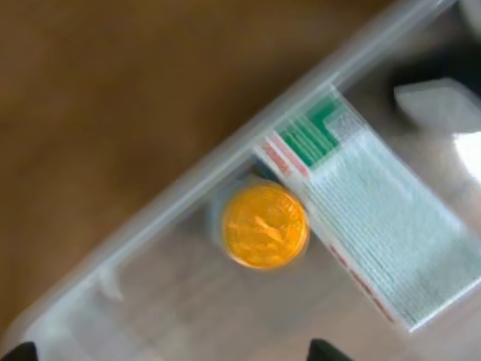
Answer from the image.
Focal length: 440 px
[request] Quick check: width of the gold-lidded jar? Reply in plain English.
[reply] 38 mm wide.
